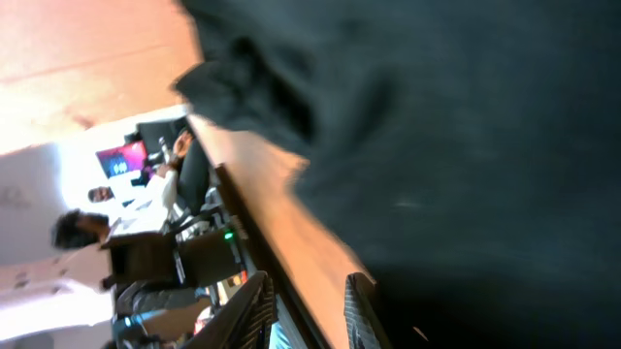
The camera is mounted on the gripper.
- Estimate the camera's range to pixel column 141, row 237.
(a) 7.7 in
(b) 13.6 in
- (b)
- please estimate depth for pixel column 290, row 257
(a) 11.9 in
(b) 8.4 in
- (a)
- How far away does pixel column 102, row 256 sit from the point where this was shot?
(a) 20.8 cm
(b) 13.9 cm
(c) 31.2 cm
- (c)
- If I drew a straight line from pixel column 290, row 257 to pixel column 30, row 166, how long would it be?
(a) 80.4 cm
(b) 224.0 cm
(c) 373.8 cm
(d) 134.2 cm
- (c)
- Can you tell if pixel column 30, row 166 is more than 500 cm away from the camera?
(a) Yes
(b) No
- (b)
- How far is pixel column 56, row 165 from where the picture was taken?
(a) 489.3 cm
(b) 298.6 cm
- (b)
